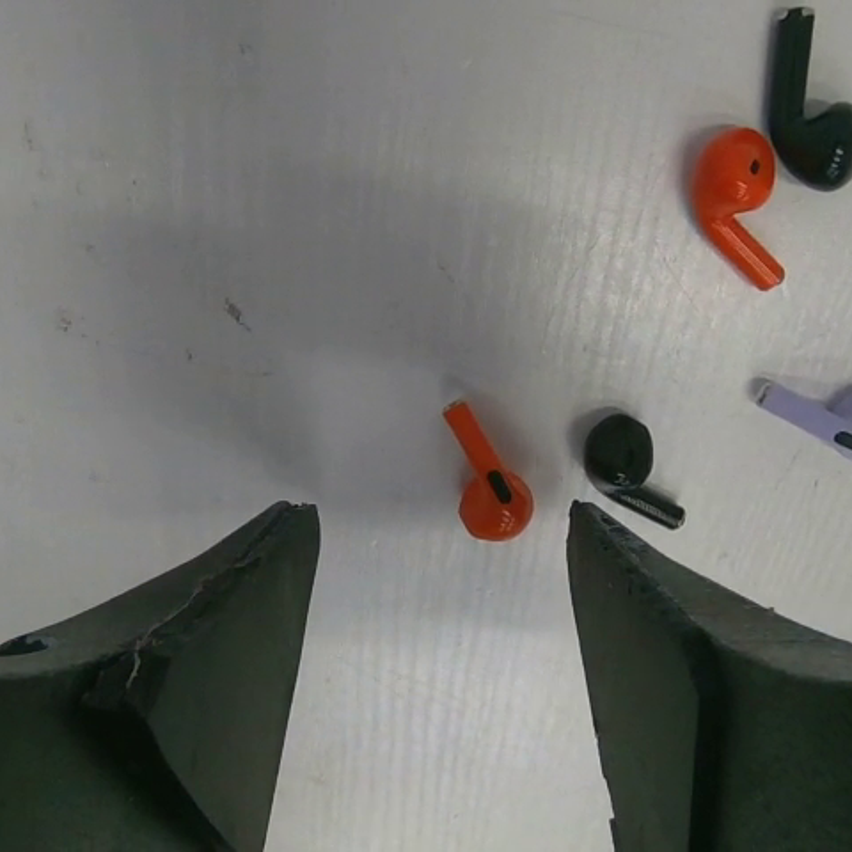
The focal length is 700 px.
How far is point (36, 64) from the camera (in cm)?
12.5
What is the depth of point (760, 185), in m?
0.13
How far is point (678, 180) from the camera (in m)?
0.14
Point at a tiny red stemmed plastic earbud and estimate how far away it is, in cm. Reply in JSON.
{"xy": [733, 176], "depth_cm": 12.8}
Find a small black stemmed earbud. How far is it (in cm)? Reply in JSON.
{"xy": [620, 444], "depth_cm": 14.9}
